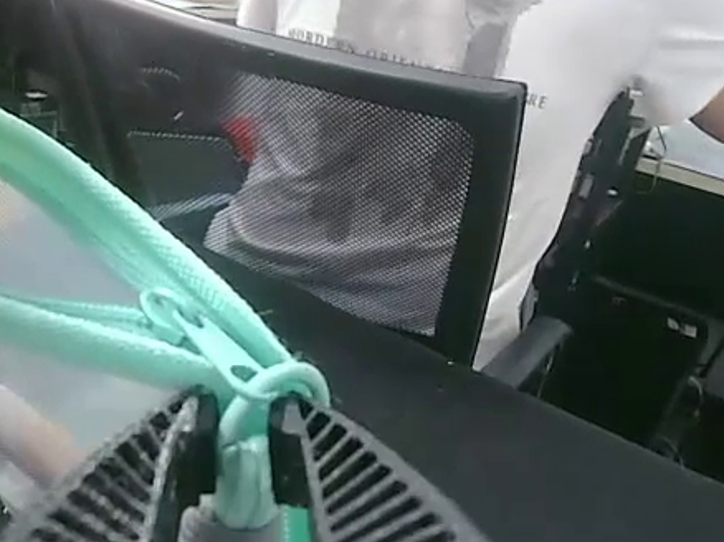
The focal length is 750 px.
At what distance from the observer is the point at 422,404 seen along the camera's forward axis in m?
0.451

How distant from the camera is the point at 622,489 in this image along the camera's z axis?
0.415 metres

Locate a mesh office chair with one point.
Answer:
[334,164]

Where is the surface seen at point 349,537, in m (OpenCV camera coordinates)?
(-0.002, 0.034, 0.093)

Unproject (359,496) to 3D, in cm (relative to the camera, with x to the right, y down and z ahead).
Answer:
(0.0, 3.1, 10.1)

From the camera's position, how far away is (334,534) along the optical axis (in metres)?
0.094

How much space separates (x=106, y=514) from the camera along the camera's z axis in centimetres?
9.5

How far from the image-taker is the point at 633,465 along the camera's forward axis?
1.439 feet

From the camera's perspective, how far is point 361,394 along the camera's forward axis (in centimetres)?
44.8

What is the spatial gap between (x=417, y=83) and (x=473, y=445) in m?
0.273

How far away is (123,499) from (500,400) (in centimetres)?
39.5

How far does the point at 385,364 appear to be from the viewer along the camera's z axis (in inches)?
19.15

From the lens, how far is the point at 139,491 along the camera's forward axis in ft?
0.330
